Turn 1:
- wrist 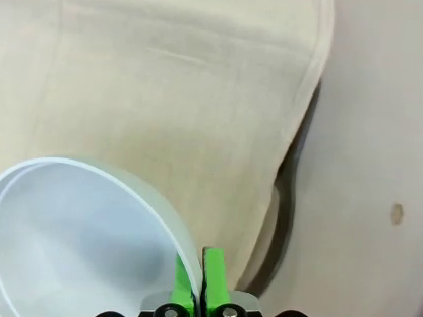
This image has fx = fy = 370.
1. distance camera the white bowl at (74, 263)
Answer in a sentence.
I'd estimate 6.5 inches.
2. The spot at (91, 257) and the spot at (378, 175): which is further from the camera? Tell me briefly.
The spot at (378, 175), I'd say.
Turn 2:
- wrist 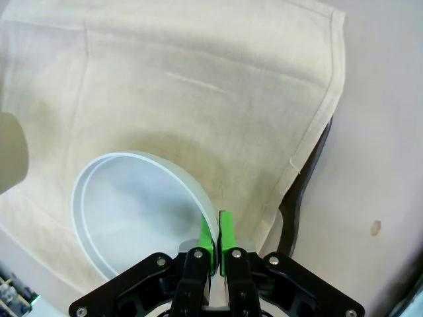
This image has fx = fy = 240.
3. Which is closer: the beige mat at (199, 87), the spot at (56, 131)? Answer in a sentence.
Pretty sure it's the beige mat at (199, 87).
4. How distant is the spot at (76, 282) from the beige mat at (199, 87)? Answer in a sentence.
They're about 10.2 inches apart.
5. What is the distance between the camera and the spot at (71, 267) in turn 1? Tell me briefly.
About 6.5 inches.
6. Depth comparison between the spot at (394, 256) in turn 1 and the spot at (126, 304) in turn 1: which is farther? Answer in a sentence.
The farther one is the spot at (394, 256) in turn 1.
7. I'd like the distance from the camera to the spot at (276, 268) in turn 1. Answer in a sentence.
The depth is 9.6 inches.
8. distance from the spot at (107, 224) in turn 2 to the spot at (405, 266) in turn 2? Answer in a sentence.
It's about 11.6 inches.
